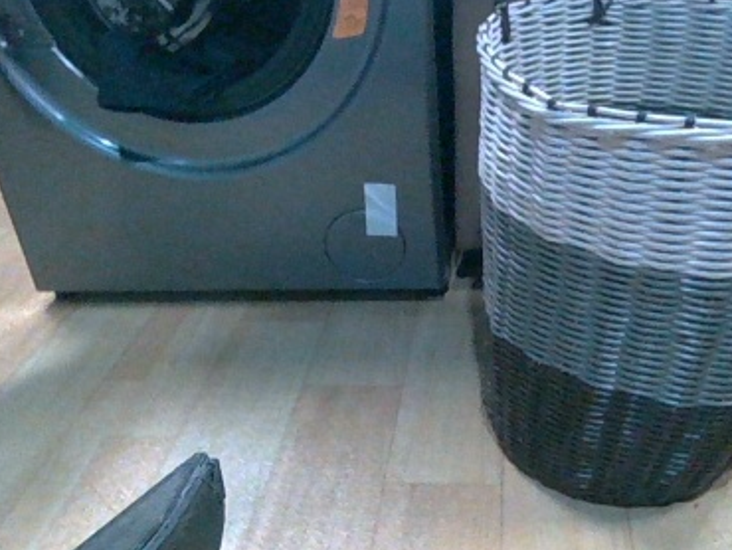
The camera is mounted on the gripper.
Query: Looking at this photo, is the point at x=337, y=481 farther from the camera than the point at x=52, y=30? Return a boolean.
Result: False
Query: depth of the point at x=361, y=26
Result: Around 92.9 cm
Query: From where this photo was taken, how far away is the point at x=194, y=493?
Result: Around 9.5 cm
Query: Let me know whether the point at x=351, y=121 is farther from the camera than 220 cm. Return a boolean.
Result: False
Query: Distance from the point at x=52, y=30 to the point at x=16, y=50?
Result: Around 5.6 cm
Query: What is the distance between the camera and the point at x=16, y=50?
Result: Around 101.6 cm
